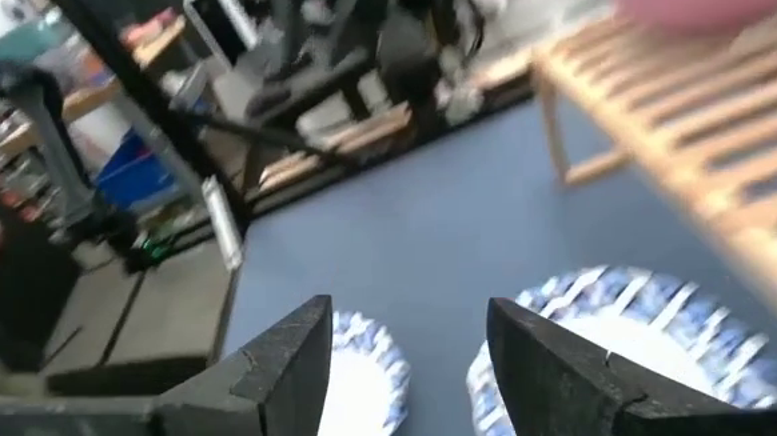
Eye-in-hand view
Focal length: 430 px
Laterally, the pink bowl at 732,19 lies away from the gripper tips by 0.245 metres to the right.
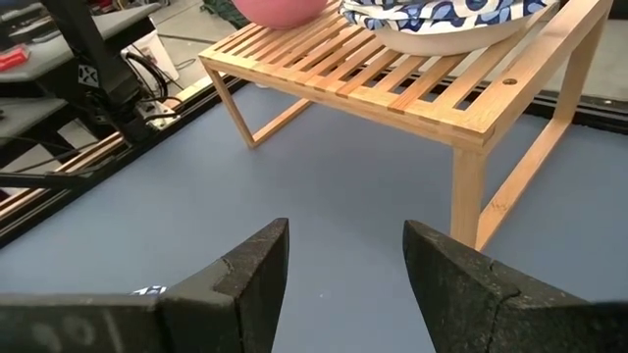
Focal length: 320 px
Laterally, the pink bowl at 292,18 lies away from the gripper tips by 0.047 metres to the left.
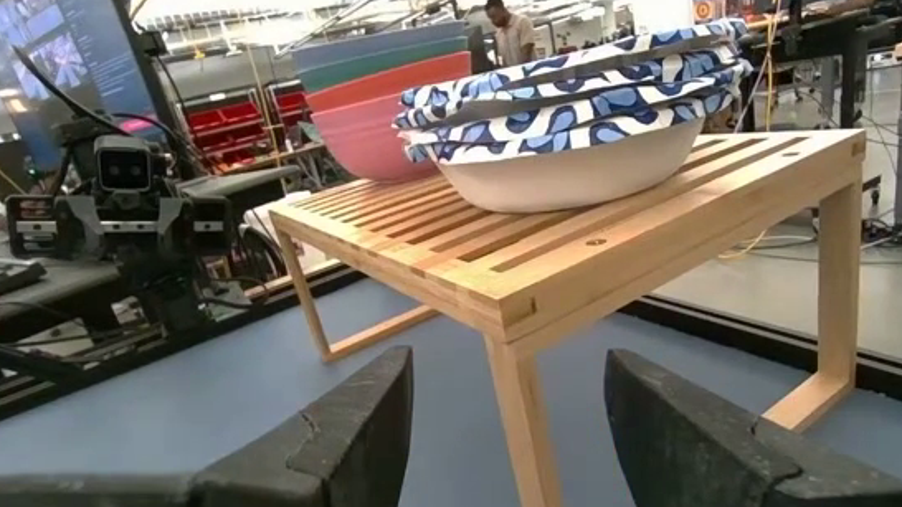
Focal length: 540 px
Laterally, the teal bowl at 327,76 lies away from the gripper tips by 0.122 metres to the left.
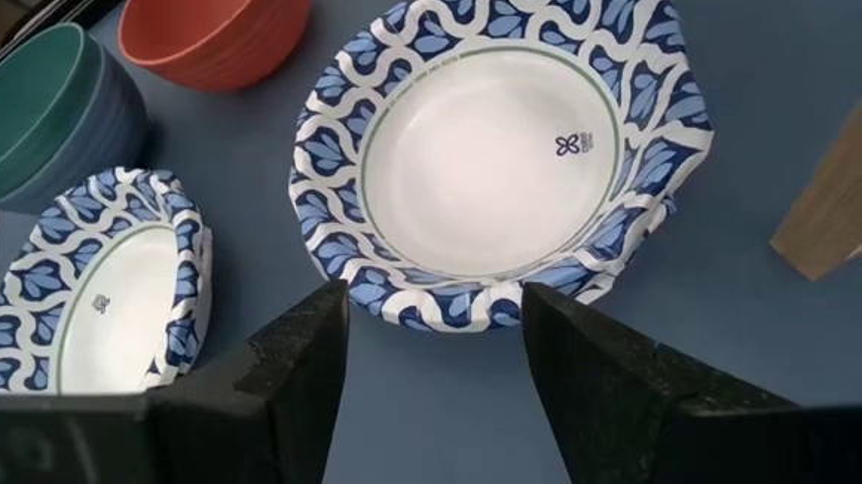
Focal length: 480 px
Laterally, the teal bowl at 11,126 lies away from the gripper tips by 0.330 metres to the left.
